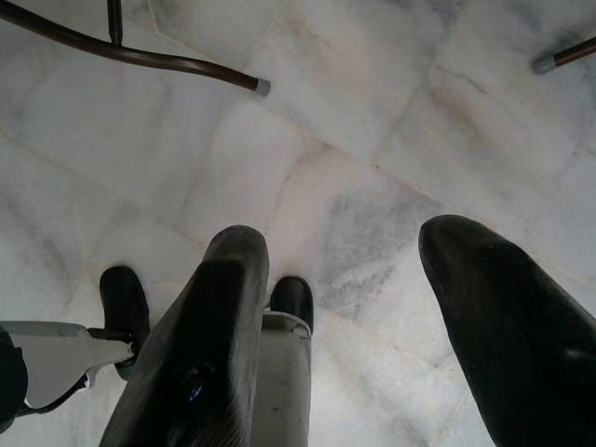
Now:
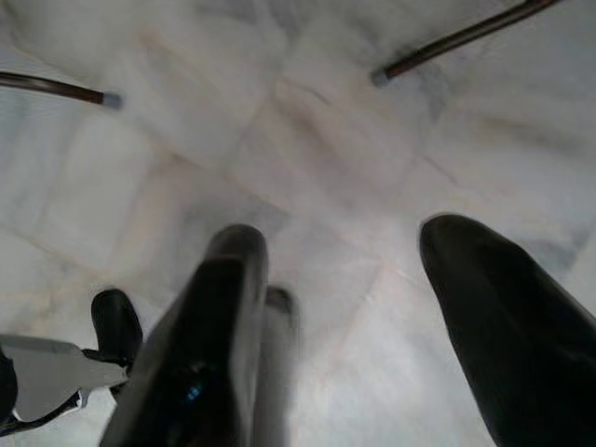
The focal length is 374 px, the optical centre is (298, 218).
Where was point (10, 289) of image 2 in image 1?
[156, 275]
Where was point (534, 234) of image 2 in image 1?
out of view
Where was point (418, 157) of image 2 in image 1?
[580, 150]
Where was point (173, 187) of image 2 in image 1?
[322, 176]
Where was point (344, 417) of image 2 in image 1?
hidden
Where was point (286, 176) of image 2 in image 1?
[439, 167]
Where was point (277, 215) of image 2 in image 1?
[430, 207]
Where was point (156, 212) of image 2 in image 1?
[305, 202]
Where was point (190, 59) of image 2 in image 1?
[339, 44]
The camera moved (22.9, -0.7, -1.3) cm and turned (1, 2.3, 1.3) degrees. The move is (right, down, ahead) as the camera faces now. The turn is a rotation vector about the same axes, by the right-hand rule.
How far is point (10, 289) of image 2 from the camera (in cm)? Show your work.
Same point in image 1: (156, 275)
Lens distortion: small
With the camera's turn undone = (156, 275) rotated by (-1, -2.3, -1.3) degrees = (140, 286)
Disparity in x = 140 - 10 = 130 px
Pixels from centre = 140 - 298 = -158 px
Depth = (focal length × move right - pixels from centre × move ahead) / disparity = (374 × 22.9 - (-158) × (-1.3)) / 130 = (8564.6 - 205.4) / 130 = 8359.2 / 130 = 64.3 cm
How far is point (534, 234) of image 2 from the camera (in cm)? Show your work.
Same point in image 1: out of view, so can't triangulate
Estimated depth ≈ 63.8 cm
